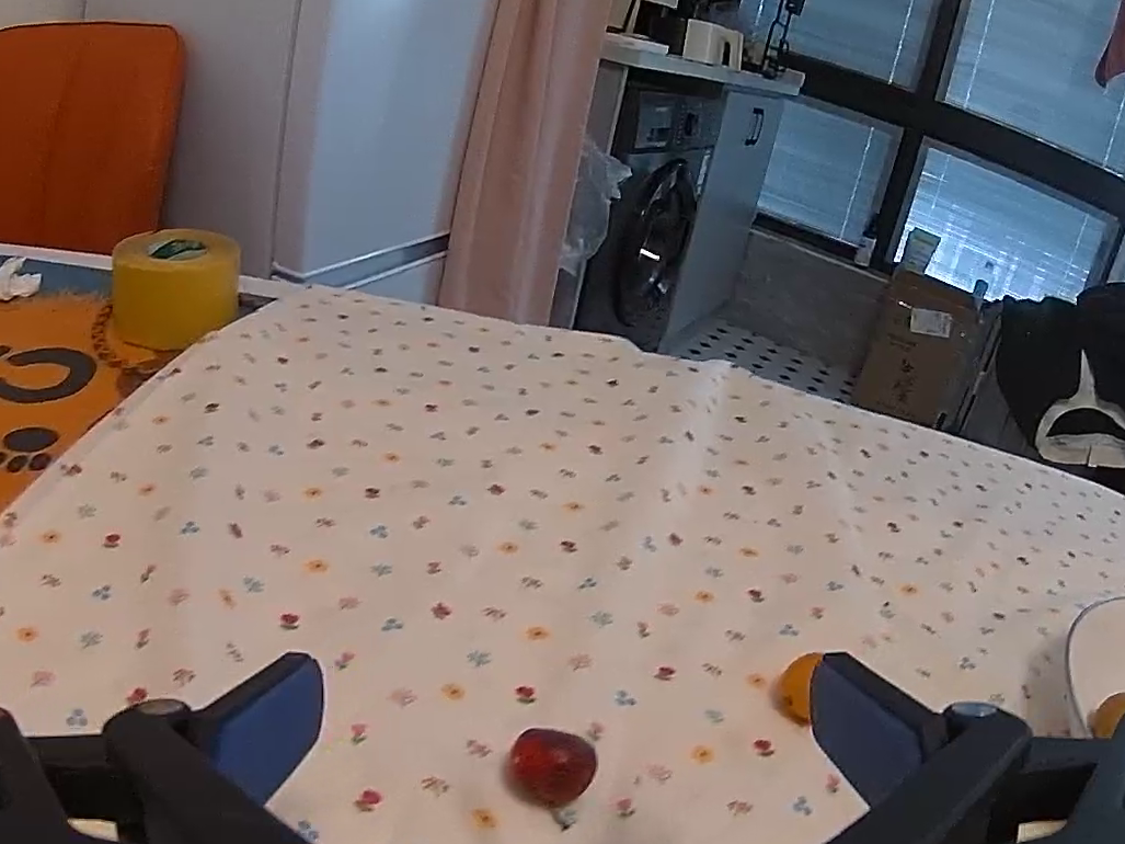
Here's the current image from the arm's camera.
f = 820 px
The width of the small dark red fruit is 0.026 metres.
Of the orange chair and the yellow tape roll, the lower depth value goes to the yellow tape roll.
